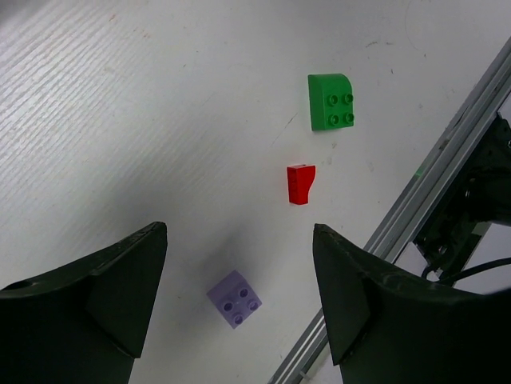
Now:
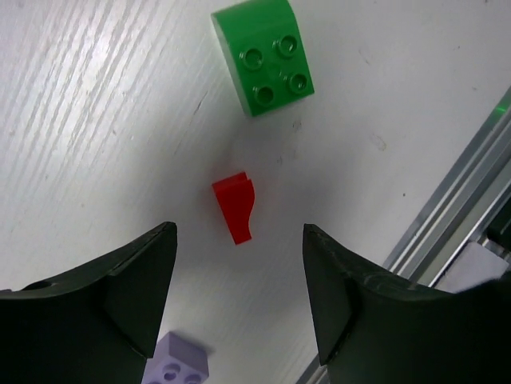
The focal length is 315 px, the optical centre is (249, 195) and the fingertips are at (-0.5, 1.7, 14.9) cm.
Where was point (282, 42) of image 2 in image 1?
[346, 96]
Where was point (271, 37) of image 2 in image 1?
[342, 92]
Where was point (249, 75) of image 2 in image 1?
[329, 107]
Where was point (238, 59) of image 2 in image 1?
[327, 98]
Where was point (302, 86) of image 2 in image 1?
[351, 120]
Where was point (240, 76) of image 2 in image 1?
[325, 107]
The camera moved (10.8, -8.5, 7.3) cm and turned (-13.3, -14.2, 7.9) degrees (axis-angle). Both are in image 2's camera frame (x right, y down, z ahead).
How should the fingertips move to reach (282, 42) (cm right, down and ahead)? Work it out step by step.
Match in image 1: (346, 96)
Lens distortion: small
Corrected for the turn = (346, 96) rotated by (13.3, 14.2, -7.9) degrees = (435, -34)
Parallax in x = 435 − 282 = 153 px
Pixels from centre = 435 − 249 = 186 px
Depth = (focal length × move right − pixels from centre × move ahead) / parallax = (315 × 10.8 − 186 × 7.3) / 153 = (3402 − 1357.8) / 153 = 2044.2 / 153 = 13.4 cm
Right of the camera = (x − centre x) × depth / focal length = (282 − 249) × 13.4 / 315 = 1.4 cm
Down from the camera = (y − centre y) × depth / focal length = (42 − 195) × 13.4 / 315 = -6.5 cm
From the fingertips = (right, down, depth) − fingertips = (1.4, -6.5, 13.4) − (-0.5, 1.7, 14.9) = (1.9, -8.2, -1.5) cm
If I closed now, would that point be between the fingertips? no
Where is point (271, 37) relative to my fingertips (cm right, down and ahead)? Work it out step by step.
Match in image 1: (342, 92)
Lens distortion: small
Corrected for the turn = (342, 92) rotated by (13.3, 14.2, -7.9) degrees = (429, -38)
Parallax in x = 429 − 271 = 158 px
Pixels from centre = 429 − 249 = 180 px
Depth = (focal length × move right − pixels from centre × move ahead) / parallax = (315 × 10.8 − 180 × 7.3) / 158 = (3402 − 1314) / 158 = 2088 / 158 = 13.2 cm
Right of the camera = (x − centre x) × depth / focal length = (271 − 249) × 13.2 / 315 = 0.9 cm
Down from the camera = (y − centre y) × depth / focal length = (37 − 195) × 13.2 / 315 = -6.6 cm
From the fingertips = (right, down, depth) − fingertips = (0.9, -6.6, 13.2) − (-0.5, 1.7, 14.9) = (1.4, -8.3, -1.7) cm
If I closed now, would that point be between the fingertips? no
